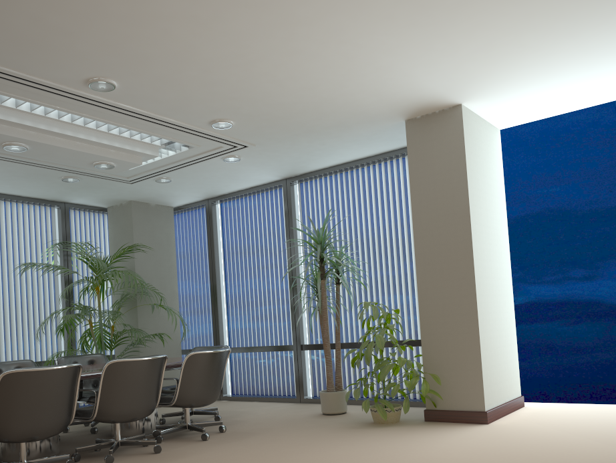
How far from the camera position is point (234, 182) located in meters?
8.20

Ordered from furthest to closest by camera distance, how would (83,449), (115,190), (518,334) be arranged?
(518,334) → (115,190) → (83,449)

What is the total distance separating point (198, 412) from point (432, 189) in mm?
3604

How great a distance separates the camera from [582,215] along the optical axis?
29.9m

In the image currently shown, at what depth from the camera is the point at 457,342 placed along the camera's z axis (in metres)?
5.60

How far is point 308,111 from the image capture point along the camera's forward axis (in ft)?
18.8

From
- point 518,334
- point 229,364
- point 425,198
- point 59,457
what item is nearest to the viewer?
point 59,457

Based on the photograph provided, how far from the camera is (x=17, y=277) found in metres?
7.96

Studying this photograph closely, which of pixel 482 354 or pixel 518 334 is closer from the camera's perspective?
pixel 482 354

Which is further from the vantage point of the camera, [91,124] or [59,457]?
[91,124]

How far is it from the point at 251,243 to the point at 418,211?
331 cm

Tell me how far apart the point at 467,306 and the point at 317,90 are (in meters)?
2.41

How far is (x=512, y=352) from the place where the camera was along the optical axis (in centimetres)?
618

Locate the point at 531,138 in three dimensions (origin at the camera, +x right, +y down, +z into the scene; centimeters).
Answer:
(1150, -473, 3124)

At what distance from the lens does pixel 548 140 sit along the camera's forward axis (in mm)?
30976

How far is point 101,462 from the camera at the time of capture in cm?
470

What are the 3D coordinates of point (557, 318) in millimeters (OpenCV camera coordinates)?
(12594, 4363, 29538)

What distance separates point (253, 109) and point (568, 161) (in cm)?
2851

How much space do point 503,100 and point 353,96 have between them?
4.92 feet

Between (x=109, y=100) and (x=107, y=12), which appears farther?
(x=109, y=100)

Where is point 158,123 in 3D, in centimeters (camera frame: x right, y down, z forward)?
(-143, -102, 576)

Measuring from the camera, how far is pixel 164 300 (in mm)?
8954

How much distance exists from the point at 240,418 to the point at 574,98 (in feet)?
16.0
